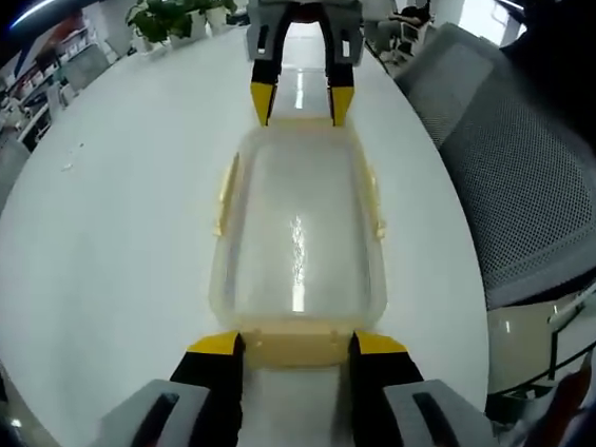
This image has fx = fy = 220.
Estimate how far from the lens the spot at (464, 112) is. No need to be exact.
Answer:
23 cm
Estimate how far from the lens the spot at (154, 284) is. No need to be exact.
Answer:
15 cm
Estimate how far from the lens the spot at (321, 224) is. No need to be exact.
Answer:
18 cm
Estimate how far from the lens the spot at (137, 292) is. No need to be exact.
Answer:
15 cm
